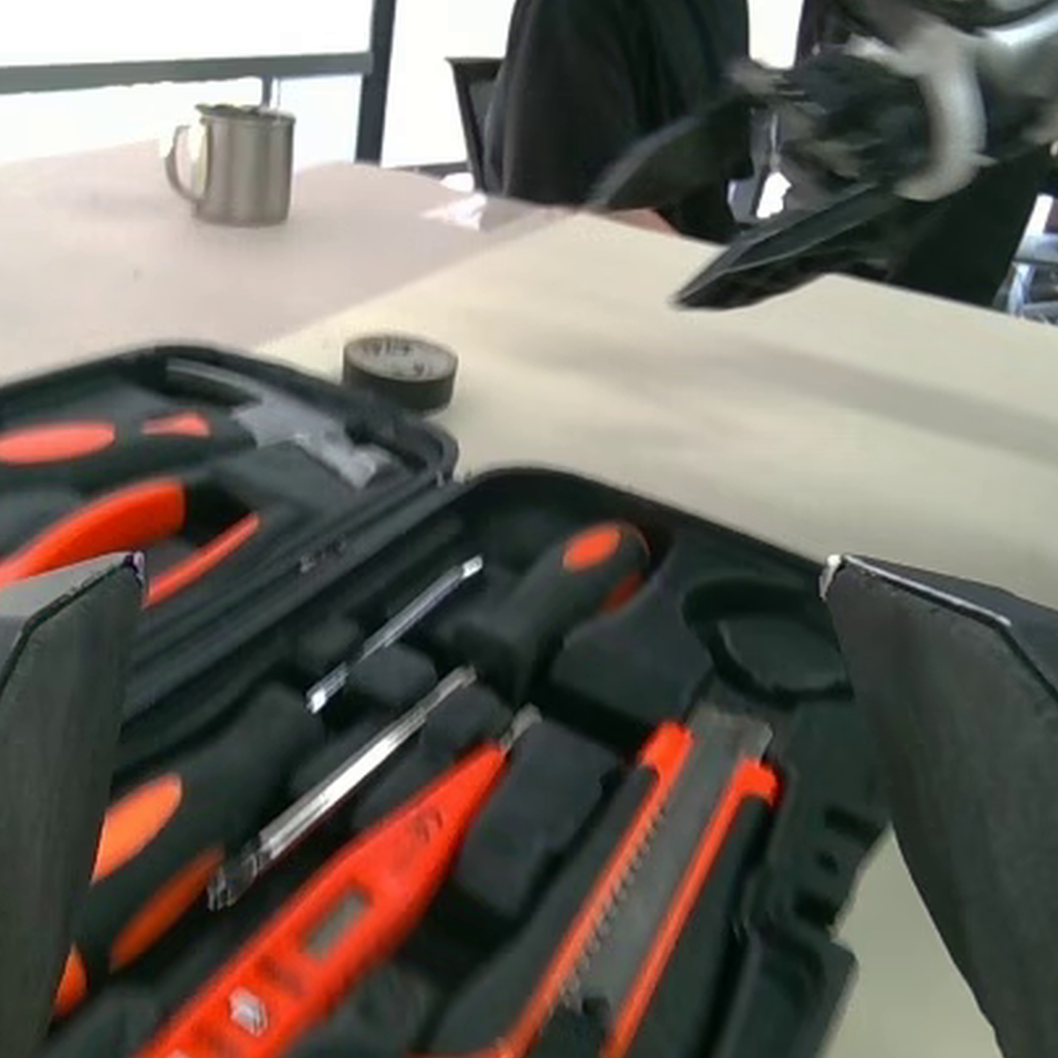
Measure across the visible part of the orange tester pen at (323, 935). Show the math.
Actual size ≈ 1.7 cm
Edges: (290, 904), (362, 973)
Size in the image = √((362 − 290)² + (973 − 904)²) = 100 px
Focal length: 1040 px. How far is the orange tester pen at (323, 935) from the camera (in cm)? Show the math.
Distance from the camera = focal length × actual size / size in the image = 1040 × 1.7 / 100 = 17.7 cm
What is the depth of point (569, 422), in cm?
44.6
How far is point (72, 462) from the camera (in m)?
0.307
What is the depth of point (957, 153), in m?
0.348
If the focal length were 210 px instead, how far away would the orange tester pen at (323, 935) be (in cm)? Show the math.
Distance from the camera = focal length × actual size / size in the image = 210 × 1.7 / 100 = 3.6 cm
